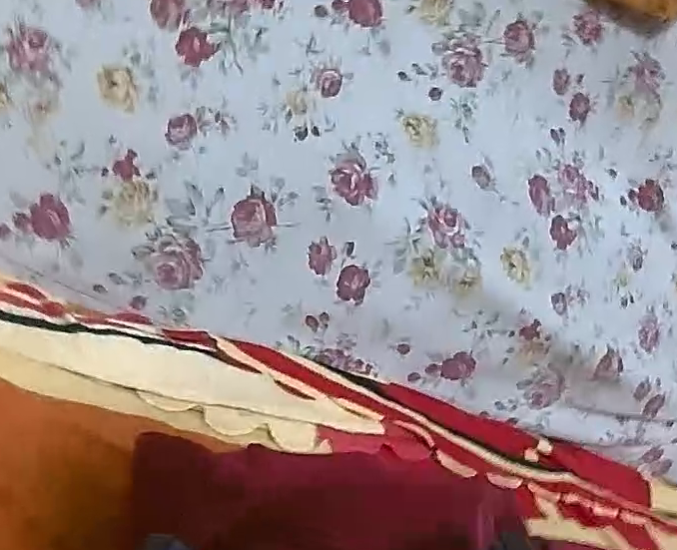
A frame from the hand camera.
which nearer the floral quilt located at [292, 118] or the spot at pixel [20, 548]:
spot at pixel [20, 548]
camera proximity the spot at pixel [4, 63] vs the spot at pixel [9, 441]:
spot at pixel [9, 441]
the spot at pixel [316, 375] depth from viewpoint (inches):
14.0
